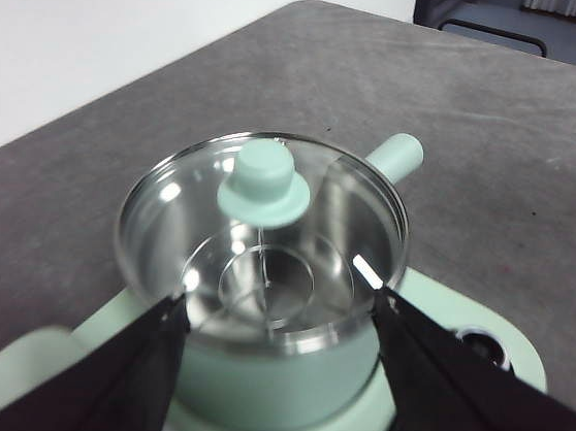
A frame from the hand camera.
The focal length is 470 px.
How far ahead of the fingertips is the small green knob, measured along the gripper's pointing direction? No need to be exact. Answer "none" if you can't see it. 11 centimeters along the approach axis.
